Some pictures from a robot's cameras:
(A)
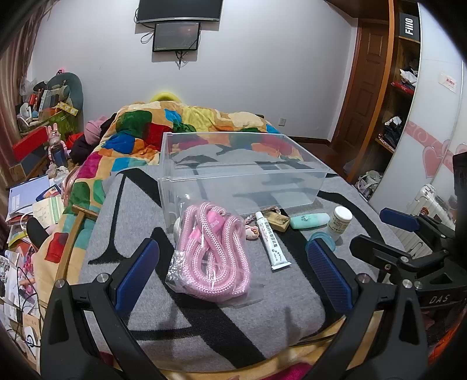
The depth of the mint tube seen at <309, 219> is 24.6 cm.
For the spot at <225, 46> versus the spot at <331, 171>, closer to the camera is the spot at <331, 171>.
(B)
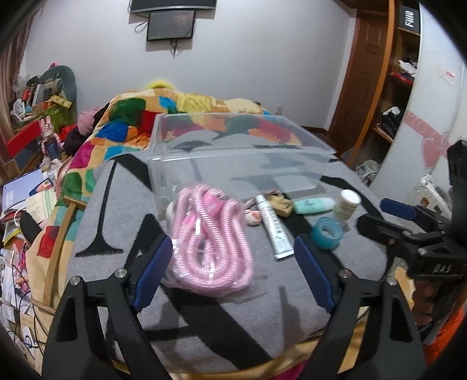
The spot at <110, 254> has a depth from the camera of 14.6 cm.
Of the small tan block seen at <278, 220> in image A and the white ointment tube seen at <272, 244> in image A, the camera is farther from the small tan block.
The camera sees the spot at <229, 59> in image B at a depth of 137.9 cm.
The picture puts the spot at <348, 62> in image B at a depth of 153.3 cm.
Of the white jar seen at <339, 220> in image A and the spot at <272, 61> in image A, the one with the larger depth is the spot at <272, 61> in image A.
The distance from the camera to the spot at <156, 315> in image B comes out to 11.1 cm.
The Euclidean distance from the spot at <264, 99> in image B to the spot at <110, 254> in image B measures 202.2 cm.
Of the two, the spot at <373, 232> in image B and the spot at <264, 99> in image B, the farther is the spot at <264, 99> in image B.
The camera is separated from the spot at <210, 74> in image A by 143.5 cm.
